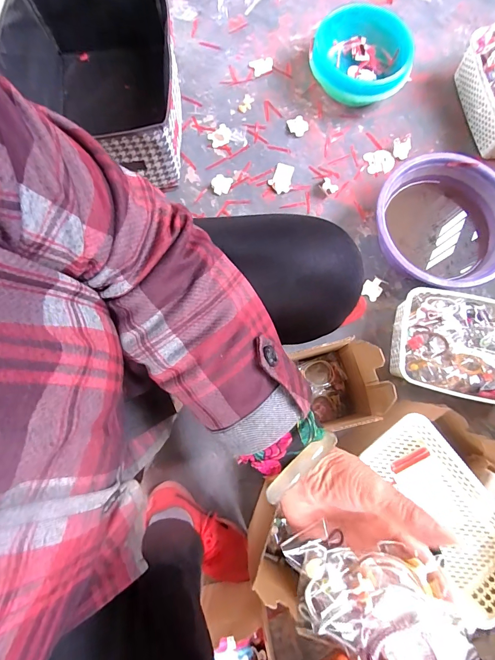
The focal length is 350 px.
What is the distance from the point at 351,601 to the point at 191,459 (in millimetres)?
509

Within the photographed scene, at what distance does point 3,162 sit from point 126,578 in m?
0.393

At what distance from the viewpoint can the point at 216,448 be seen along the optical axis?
0.733m

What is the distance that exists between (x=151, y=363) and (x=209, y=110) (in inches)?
31.63

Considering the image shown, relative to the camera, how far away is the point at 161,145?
2.173ft

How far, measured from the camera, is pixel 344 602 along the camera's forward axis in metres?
0.259

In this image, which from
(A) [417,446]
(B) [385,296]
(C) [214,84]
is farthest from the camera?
(C) [214,84]

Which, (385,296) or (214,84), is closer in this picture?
(385,296)

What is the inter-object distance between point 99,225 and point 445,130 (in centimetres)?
95.3

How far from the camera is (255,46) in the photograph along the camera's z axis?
2.846ft

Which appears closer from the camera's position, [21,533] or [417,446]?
[21,533]

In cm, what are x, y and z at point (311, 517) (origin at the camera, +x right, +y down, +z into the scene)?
(5.2, 14.8, 28.3)

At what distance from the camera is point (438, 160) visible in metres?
0.704

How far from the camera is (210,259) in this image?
25.8cm

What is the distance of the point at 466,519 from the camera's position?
20.89 inches

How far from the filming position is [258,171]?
0.808 m

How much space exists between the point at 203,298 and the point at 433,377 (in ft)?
1.962

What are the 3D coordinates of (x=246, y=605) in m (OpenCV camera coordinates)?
(-0.001, 0.438, 0.581)

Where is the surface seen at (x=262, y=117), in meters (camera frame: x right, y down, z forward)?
(0.038, -0.529, 0.826)

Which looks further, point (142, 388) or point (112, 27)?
point (112, 27)

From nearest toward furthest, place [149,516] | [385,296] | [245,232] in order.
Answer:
[245,232] < [149,516] < [385,296]

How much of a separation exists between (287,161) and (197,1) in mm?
525

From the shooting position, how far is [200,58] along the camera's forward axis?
86.6cm
